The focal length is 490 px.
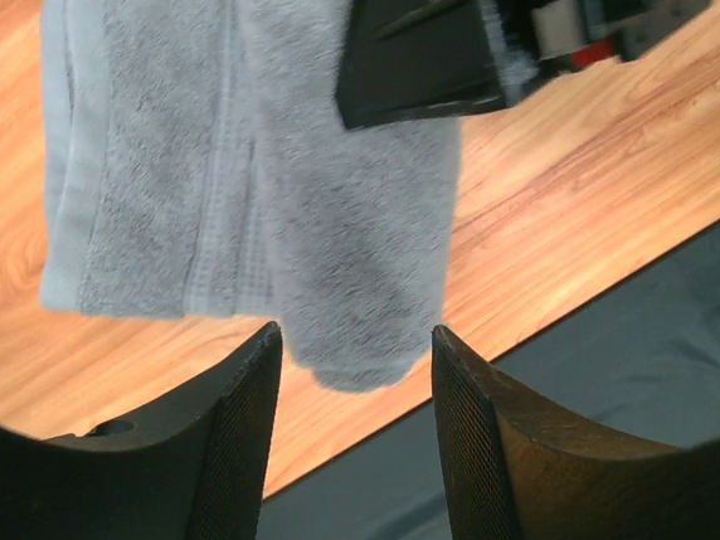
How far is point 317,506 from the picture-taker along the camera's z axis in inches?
10.66

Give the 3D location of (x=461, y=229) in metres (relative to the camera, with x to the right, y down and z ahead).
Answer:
(0.049, -0.019, 0.239)

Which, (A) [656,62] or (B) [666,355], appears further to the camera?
(B) [666,355]

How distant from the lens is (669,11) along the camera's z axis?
9.9 centimetres

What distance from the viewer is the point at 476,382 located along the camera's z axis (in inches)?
3.97

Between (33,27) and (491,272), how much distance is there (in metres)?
0.240

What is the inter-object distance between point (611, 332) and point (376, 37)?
19.3cm

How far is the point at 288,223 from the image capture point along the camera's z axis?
172 millimetres

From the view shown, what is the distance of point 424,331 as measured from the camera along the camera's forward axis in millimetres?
185

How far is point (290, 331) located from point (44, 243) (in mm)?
146

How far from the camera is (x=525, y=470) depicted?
6.6 cm

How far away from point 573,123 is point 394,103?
0.128 m

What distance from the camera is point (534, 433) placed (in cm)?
7.4

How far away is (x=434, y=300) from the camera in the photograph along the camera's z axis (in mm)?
184

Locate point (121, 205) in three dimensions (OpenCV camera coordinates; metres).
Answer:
(-0.105, -0.028, 0.216)

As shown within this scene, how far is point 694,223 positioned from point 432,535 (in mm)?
214

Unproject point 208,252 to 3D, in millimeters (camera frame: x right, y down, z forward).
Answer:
(-69, -8, 223)

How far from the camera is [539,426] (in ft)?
0.260

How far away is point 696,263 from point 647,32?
0.187 m

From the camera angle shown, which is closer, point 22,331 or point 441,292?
point 441,292

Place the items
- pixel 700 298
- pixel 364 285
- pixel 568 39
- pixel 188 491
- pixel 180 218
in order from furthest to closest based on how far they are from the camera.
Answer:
pixel 700 298 → pixel 180 218 → pixel 364 285 → pixel 568 39 → pixel 188 491

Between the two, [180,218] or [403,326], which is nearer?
[403,326]

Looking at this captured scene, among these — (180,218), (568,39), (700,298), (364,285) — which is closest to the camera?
(568,39)
